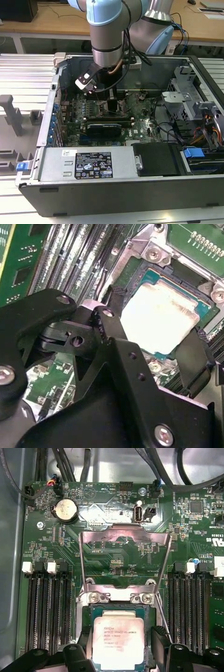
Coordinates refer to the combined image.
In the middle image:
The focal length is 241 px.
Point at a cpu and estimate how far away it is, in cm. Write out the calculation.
Pixel: (158, 317)
Opposite edges: (132, 296), (188, 331)
Size in the image = sqrt((188 - 132)^2 + (331 - 296)^2) = 66 px
True size: about 4.2 cm
Distance from the camera = focal length * true size / size in the image = 241 * 4.2 / 66 = 15.3 cm
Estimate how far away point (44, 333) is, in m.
0.098
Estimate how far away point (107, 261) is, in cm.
13.8
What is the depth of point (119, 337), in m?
0.098
